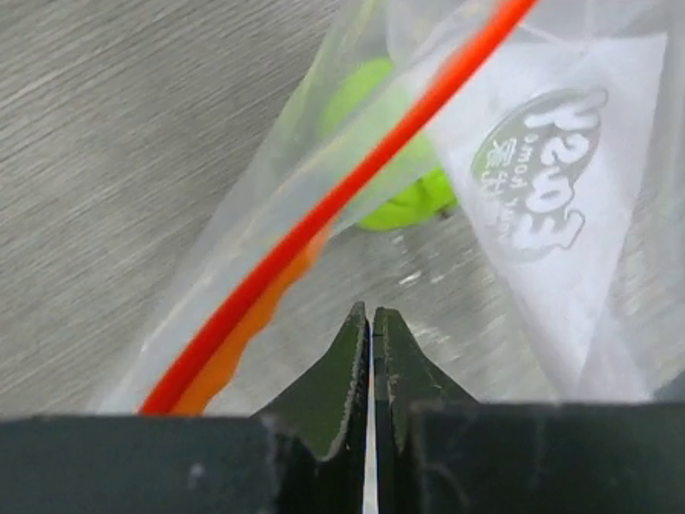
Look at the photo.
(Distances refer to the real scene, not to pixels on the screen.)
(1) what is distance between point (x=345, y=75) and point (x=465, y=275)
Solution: 0.111 m
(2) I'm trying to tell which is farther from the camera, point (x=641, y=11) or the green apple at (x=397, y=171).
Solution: Point (x=641, y=11)
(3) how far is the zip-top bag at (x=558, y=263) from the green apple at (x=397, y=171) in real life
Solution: 0.100 m
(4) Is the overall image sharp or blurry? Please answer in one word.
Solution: Blurry
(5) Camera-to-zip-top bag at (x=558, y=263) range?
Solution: 0.299 m
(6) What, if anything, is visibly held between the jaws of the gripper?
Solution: Nothing is visibly held between the gripper's jaws.
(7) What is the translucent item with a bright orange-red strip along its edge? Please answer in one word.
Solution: Bag
